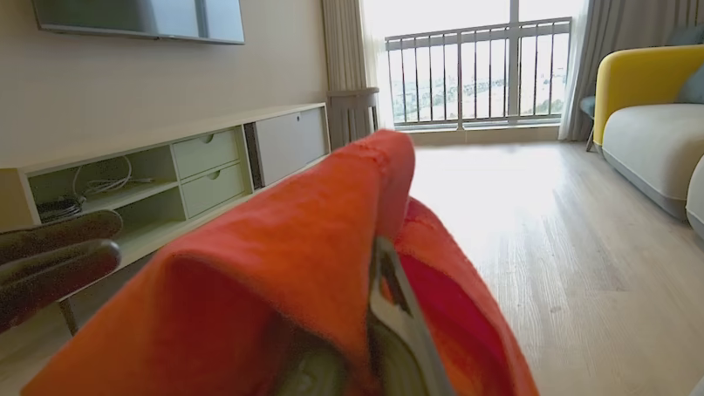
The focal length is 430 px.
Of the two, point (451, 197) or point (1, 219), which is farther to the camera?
point (451, 197)

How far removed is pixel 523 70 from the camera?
11.216 feet

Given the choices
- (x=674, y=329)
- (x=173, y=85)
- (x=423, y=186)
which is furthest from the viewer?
(x=423, y=186)

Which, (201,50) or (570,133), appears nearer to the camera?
(201,50)

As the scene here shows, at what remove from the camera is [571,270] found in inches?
52.79

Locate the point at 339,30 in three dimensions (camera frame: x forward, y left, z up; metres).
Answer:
(3.491, 0.099, 1.384)

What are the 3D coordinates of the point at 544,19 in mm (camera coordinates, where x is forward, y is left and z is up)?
(3233, -1492, 1379)

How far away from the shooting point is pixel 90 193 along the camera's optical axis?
144.7 centimetres

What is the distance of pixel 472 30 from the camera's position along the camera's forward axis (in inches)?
135.25

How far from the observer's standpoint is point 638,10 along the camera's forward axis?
9.350ft

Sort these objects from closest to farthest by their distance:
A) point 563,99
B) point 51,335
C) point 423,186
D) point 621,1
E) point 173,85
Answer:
point 51,335 < point 173,85 < point 423,186 < point 621,1 < point 563,99

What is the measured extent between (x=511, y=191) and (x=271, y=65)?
1.707 meters

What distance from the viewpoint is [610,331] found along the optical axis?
3.379 feet

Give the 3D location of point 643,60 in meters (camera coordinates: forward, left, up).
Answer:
(2.273, -1.593, 0.750)

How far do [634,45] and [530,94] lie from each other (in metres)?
0.785

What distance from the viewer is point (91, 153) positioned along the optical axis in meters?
1.245

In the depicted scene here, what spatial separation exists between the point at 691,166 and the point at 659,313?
2.162 feet

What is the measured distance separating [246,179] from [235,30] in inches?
35.87

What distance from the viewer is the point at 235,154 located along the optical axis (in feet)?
6.249

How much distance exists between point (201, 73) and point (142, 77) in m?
0.398

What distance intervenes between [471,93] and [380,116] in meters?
0.794

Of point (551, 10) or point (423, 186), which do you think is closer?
point (423, 186)

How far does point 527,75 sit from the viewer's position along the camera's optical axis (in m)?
3.423
